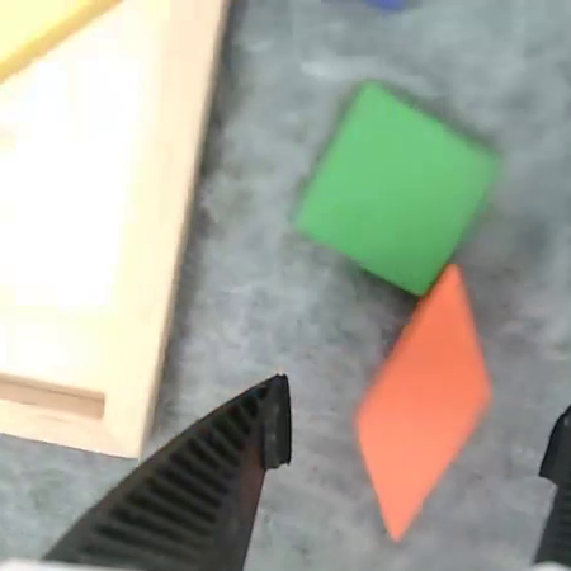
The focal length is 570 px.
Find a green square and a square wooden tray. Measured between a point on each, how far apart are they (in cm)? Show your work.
Green square: pixel (399, 187), depth ≈ 13.2 cm
Square wooden tray: pixel (55, 187), depth ≈ 13.3 cm
Difference in the image plane ≈ 7.9 cm
Depth difference = 13.3 - 13.2 = 0.1 cm
Straight-line distance = sqrt(difference in the image plane^2 + depth difference^2) = sqrt(7.9^2 + 0.1^2) = 7.9 cm
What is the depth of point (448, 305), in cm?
13.0
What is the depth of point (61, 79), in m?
0.125
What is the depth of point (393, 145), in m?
0.129
